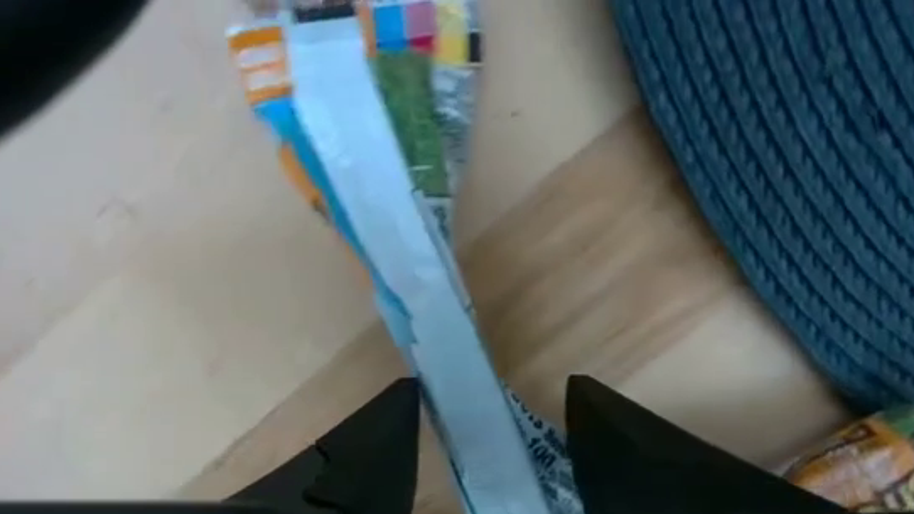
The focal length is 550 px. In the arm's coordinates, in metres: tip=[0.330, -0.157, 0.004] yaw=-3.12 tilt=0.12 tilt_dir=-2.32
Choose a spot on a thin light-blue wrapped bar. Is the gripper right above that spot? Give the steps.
Thin light-blue wrapped bar: pixel (427, 321)
Going straight down, the gripper lands at: (498, 403)
Gap right in the image ≈ -0.014 m
Gap up in the image ≈ 0.020 m
Image right, in the arm's axes = (cos(yaw), sin(yaw)) = (cos(-3.12), sin(-3.12)) = (-1.000, -0.022)
Image up, in the arm's axes = (-sin(yaw), cos(yaw)) = (0.022, -1.000)
Move = gap right * image right + gap up * image up = -0.014 * (-1.000, -0.022) + 0.020 * (0.022, -1.000) = (0.014, -0.020) m
Target = tip + move = (0.330, -0.157) + (0.014, -0.020) = (0.344, -0.177) m
Distance to move = sqrt(0.014^2 + (-0.020)^2) = 0.024 m
Lined up (within 0.02 m)? 0.024 >= 0.02, so no
